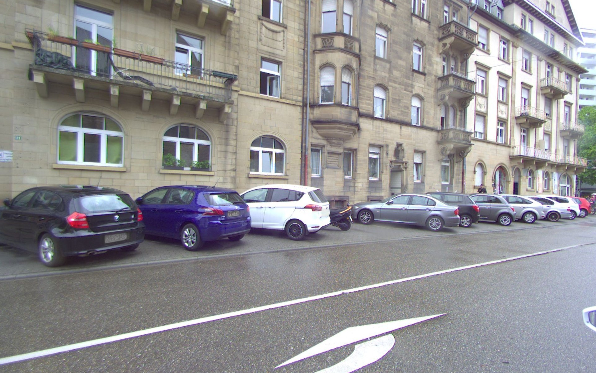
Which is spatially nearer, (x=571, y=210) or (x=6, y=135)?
(x=6, y=135)

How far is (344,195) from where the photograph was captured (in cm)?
1776

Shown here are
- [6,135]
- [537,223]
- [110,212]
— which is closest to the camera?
[110,212]

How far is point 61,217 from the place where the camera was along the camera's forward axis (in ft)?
18.4

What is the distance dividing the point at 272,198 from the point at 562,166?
131 ft

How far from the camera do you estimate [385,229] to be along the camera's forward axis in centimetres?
1149

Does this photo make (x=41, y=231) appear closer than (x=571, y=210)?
Yes

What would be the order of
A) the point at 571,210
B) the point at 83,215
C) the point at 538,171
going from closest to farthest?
1. the point at 83,215
2. the point at 571,210
3. the point at 538,171

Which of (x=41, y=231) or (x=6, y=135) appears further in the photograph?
(x=6, y=135)

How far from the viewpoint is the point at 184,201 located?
7546mm

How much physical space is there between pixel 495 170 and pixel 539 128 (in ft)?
30.3

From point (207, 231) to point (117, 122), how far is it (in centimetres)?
736

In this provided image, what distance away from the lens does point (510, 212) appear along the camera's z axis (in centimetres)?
1541

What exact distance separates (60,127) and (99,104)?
1.47 metres

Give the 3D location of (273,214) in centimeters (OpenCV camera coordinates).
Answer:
(-75, 82, 926)

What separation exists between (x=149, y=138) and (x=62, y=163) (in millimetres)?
2878

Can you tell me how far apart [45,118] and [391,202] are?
12.9 m

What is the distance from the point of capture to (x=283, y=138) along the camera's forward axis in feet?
51.1

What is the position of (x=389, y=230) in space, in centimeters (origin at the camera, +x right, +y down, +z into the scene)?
(345, 159, 1146)

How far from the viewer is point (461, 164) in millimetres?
23883

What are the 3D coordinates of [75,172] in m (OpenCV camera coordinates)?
(-7.80, -0.46, 10.79)

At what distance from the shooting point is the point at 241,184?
569 inches

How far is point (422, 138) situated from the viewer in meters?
21.4
